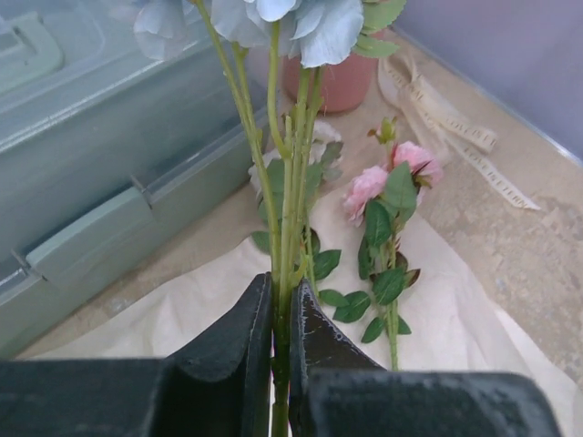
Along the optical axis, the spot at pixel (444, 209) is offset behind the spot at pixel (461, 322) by 0.073 m.
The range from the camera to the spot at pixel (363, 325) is 0.401 m.
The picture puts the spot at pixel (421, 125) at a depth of 0.527 m.
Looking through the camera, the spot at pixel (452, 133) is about 0.539 m away.
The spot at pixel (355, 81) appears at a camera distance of 0.502 m.
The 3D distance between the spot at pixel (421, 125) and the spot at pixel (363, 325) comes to 0.287 m.
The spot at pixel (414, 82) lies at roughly 0.572 m from the camera.
